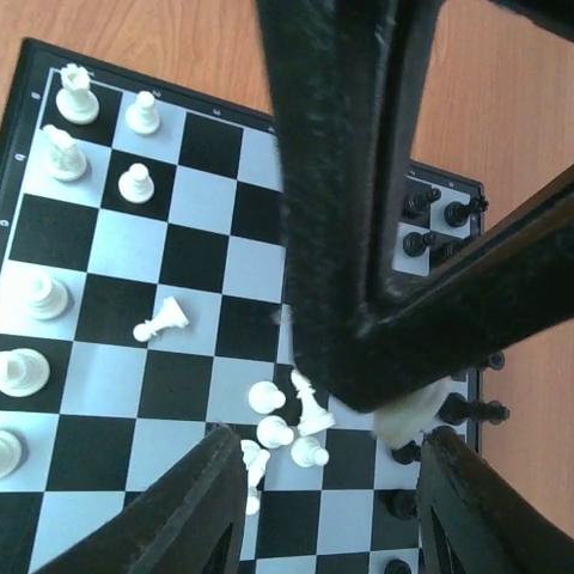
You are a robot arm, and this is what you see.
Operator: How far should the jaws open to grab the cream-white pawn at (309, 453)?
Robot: 1.5cm
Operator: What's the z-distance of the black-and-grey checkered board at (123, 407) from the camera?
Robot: 21.1cm
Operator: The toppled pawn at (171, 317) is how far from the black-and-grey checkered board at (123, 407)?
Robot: 4.6cm
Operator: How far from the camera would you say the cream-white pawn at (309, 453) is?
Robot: 22.9cm
